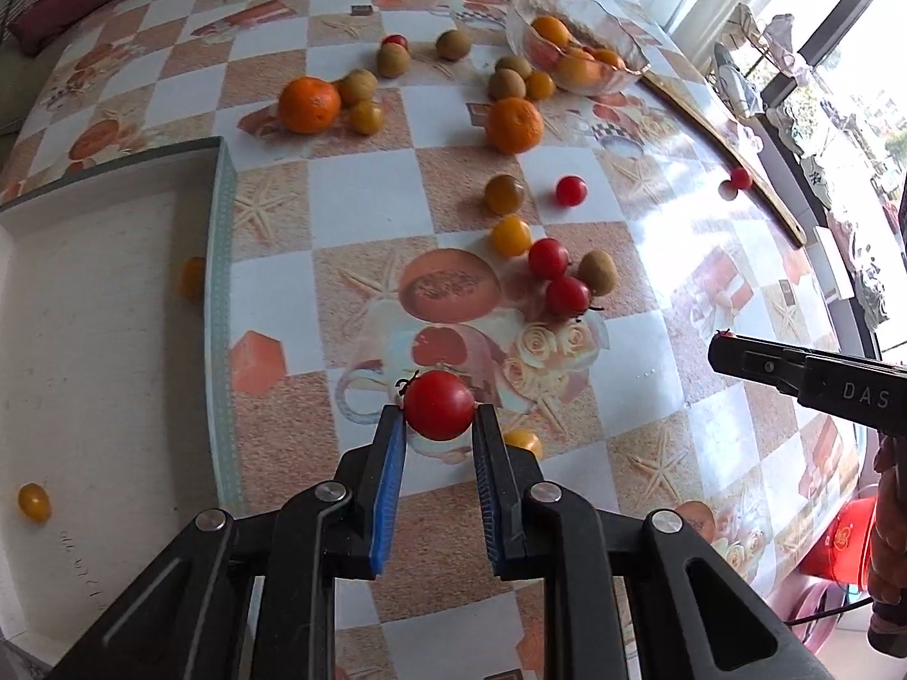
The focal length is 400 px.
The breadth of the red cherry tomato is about 0.02 m.
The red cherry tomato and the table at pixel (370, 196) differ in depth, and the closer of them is the red cherry tomato.
